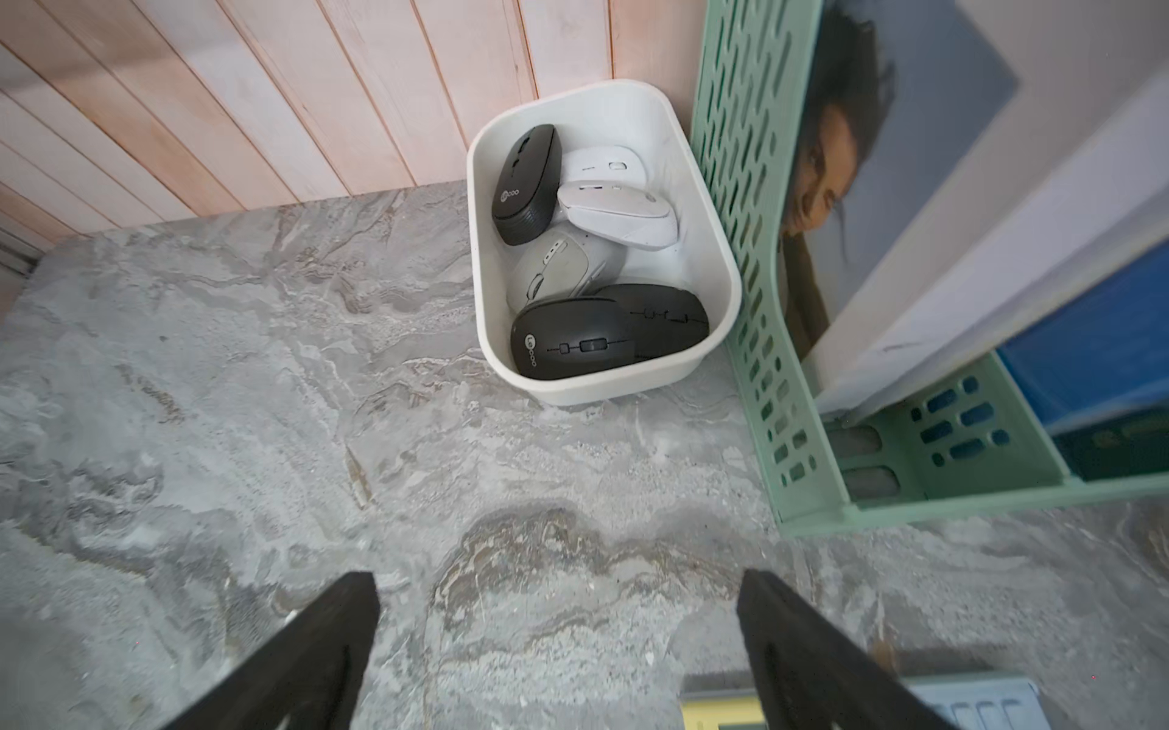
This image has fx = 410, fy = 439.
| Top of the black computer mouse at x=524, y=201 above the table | 6 centimeters |
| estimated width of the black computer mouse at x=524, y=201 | 5 centimeters |
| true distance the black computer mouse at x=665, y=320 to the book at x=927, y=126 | 18 centimeters |
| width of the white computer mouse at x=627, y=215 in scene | 5 centimeters |
